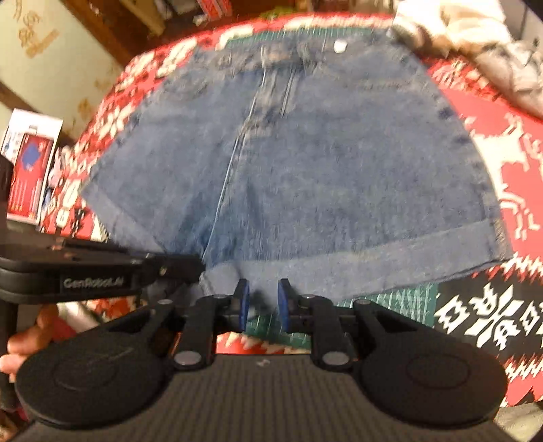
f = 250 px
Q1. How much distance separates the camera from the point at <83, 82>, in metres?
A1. 1.15 metres.

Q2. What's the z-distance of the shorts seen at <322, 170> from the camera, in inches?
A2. 9 inches.

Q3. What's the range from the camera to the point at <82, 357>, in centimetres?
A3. 4 centimetres.

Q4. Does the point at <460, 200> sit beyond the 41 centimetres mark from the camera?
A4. No.

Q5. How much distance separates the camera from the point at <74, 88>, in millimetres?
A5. 1100 millimetres.

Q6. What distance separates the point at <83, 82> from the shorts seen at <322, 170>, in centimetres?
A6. 177 centimetres.

